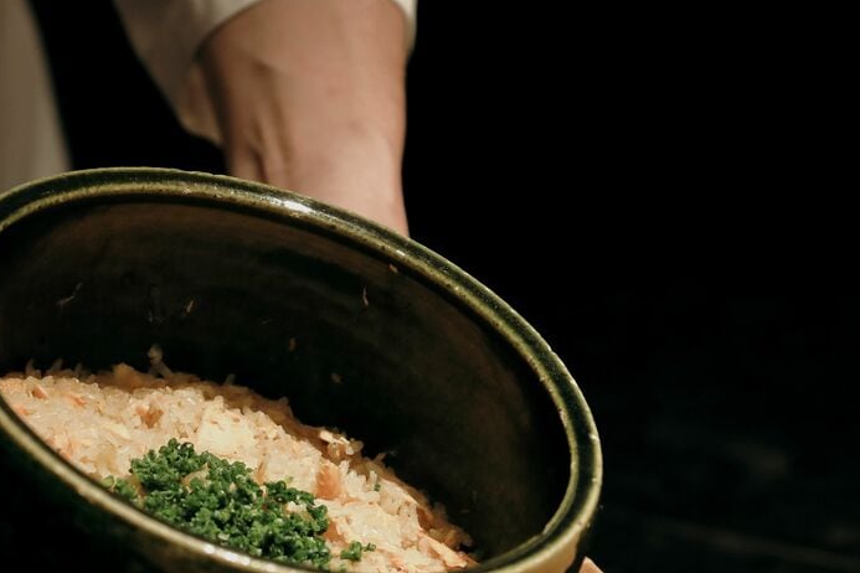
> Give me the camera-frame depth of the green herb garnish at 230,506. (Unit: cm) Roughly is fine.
~67 cm
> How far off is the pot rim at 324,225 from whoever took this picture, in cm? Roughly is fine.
~71 cm
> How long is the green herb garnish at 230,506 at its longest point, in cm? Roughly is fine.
~8 cm
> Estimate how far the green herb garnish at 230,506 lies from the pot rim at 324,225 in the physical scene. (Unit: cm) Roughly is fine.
~10 cm
